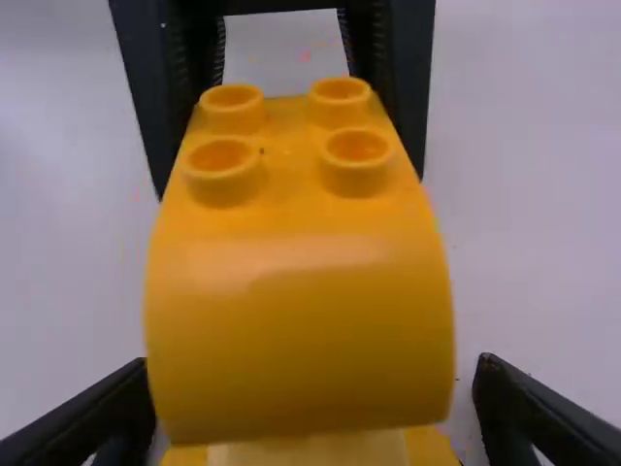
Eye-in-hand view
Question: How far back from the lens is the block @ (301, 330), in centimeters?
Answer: It's roughly 4 centimeters from the lens.

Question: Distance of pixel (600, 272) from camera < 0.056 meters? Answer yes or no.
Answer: no

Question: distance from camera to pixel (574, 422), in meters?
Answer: Looks like 0.06 meters.

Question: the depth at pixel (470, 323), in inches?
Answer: Depth: 5 inches.

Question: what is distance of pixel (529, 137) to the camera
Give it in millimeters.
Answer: Close to 181 millimeters.

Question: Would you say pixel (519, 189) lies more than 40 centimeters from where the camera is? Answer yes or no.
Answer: no

